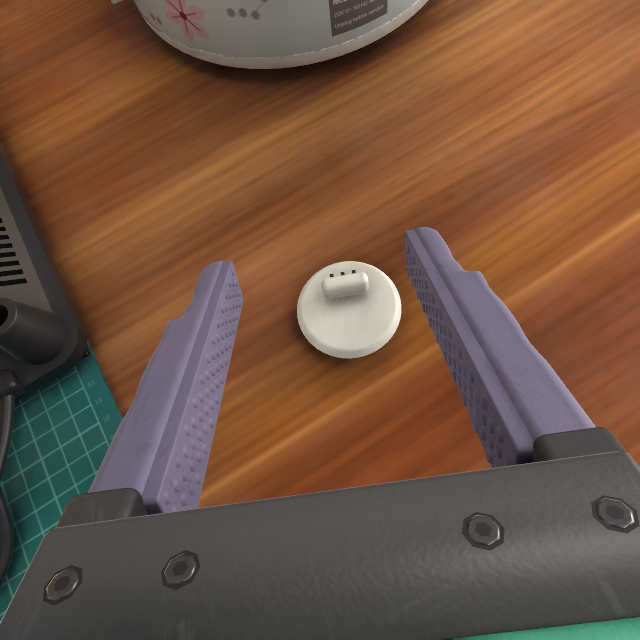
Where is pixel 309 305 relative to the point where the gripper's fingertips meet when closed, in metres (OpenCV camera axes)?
(-0.005, 0.013, 0.035)

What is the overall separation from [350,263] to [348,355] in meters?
0.042

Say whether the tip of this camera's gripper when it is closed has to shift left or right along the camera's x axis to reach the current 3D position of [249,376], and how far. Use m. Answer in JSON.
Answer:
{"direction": "left", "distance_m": 0.034}

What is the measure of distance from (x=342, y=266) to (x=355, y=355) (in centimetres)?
4.1

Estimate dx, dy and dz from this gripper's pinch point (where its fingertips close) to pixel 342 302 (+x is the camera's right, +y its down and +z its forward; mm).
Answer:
(9, 12, 33)

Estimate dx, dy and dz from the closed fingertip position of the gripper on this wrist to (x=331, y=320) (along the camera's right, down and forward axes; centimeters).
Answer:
(0.5, 2.0, 3.1)

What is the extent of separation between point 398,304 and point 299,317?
4.4 cm

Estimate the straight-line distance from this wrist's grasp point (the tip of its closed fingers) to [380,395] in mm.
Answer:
73

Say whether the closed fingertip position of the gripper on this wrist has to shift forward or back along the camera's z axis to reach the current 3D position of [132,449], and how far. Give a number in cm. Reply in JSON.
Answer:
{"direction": "back", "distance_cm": 7.7}

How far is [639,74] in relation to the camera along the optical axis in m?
0.254

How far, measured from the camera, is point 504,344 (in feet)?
0.324

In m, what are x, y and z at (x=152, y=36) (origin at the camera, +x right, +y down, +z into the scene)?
(-0.112, -0.190, 0.309)

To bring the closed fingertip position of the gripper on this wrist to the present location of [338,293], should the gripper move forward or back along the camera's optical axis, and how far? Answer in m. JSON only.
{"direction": "forward", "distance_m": 0.029}

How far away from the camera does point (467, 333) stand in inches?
4.13

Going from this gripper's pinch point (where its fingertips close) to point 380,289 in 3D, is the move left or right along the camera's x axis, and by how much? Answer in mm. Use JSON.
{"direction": "right", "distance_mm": 26}

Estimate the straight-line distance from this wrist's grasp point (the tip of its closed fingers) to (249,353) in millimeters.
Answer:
74

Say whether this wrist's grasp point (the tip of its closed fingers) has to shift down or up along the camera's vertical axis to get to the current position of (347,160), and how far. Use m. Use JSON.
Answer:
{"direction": "up", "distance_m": 0.069}

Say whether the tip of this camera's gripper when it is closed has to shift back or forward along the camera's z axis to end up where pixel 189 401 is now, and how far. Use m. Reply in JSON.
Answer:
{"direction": "back", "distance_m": 0.065}

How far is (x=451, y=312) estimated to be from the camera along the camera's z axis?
11.3 cm

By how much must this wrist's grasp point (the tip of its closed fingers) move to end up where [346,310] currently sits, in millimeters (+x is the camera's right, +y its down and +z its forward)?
(11, 15, 31)
